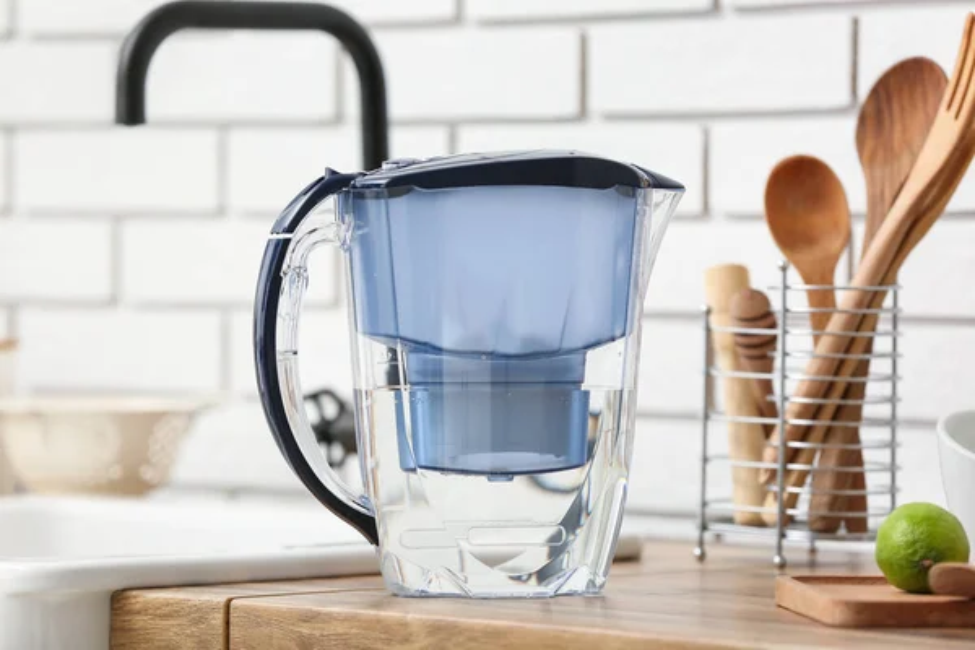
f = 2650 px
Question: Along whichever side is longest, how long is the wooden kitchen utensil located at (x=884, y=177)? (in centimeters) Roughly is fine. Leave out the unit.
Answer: 30

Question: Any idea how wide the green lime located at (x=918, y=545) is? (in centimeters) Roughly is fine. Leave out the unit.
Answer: 5

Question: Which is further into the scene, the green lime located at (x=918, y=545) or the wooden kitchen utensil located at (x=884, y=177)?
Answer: wooden kitchen utensil

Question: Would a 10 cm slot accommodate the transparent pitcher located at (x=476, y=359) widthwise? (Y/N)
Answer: N

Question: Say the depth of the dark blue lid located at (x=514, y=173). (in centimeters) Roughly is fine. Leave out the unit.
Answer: 144

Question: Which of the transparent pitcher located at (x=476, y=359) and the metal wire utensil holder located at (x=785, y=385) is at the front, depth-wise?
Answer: transparent pitcher

